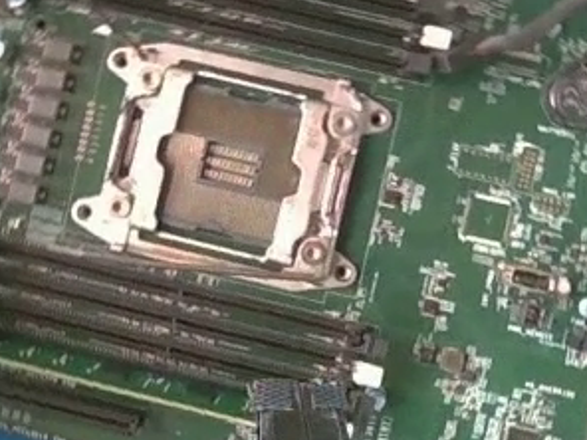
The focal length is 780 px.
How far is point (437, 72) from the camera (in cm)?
26.2
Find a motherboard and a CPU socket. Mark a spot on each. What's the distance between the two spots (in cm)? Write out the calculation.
Motherboard: at (173, 151), depth ≈ 27.7 cm
CPU socket: at (234, 149), depth ≈ 27.7 cm
Gap in the image plane ≈ 2.2 cm
Depth gap = 27.7 - 27.7 = 0.0 cm
Total distance = √(gap in the image plane² + depth gap²) = √(2.2² + 0.0²) = 2.2 cm
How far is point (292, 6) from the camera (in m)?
0.278
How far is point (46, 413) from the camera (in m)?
0.274
